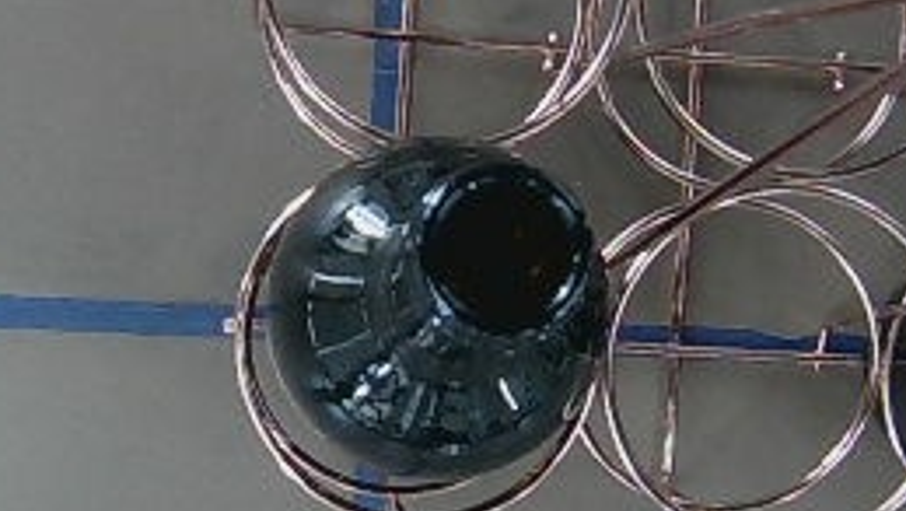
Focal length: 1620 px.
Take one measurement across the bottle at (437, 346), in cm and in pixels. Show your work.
True size ≈ 6.8 cm
Opposite edges: (437, 141), (437, 477)
Size in the image = 477 − 141 = 336 px
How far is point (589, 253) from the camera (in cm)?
24.0
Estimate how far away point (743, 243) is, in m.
0.492
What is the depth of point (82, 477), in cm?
49.2
